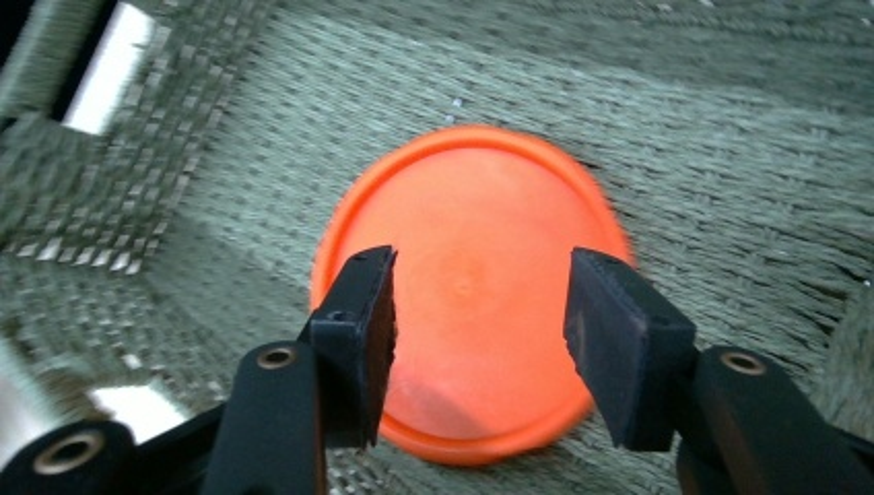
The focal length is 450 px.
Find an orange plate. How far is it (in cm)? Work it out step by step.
Location: (483, 203)
Edge pixels: (402, 149), (560, 436)
Apparent span = sqrt((560 - 402)**2 + (436 - 149)**2) = 328 px
Real span ~ 14.4 cm
Depth = focal length * real span / apparent span = 450 * 14.4 / 328 = 19.8 cm
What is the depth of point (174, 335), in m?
0.258
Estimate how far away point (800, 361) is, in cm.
16.0
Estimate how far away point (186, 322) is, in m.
0.284
